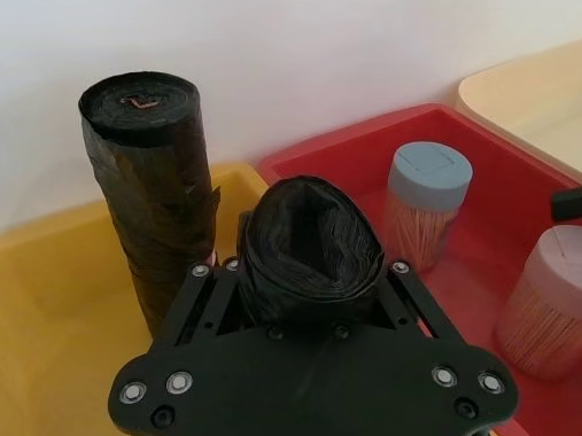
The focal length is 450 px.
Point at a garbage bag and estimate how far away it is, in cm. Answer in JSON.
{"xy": [142, 124], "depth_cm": 16.9}
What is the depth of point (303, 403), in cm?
10.8
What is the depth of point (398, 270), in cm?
15.4
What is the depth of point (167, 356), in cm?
12.1
